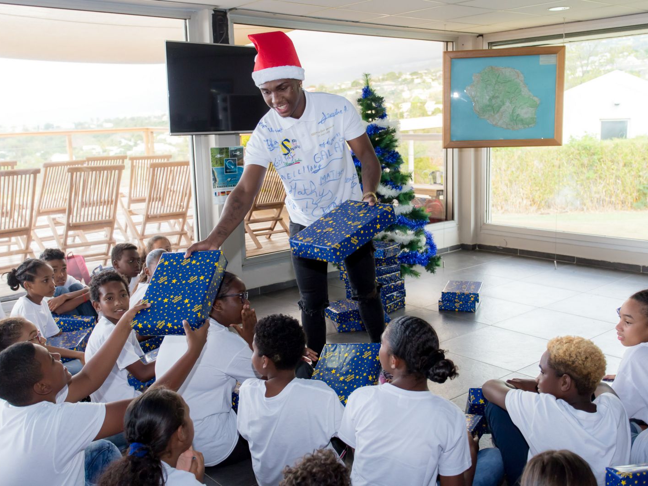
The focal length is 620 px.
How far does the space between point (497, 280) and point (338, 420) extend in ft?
14.2

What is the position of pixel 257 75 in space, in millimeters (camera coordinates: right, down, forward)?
(-310, -784, 2886)

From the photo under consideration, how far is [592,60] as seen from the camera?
6.59m

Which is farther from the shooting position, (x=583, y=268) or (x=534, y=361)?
(x=583, y=268)

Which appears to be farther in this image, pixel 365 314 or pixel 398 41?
pixel 398 41

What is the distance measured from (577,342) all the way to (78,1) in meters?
4.28

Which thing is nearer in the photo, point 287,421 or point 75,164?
point 287,421

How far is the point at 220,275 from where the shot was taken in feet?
8.34

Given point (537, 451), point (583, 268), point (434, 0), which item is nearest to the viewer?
point (537, 451)

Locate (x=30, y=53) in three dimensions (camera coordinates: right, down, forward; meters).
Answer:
(-2.42, -1.57, 5.08)

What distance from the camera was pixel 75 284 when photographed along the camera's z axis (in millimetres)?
4275

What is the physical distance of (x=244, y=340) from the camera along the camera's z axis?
8.79 ft

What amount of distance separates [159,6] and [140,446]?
4206 mm

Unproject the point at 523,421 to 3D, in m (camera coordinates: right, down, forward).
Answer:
(0.67, 0.60, 2.07)

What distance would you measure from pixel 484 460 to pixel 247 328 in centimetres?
122

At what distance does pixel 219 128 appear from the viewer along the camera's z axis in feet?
17.5

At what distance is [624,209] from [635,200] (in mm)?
141

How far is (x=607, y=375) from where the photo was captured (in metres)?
3.07

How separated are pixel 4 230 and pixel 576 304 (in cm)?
482

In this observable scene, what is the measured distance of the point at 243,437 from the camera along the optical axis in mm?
2639

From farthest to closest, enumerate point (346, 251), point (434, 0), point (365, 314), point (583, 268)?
1. point (583, 268)
2. point (434, 0)
3. point (365, 314)
4. point (346, 251)

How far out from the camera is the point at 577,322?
15.5 ft

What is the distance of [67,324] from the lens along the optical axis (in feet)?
12.7
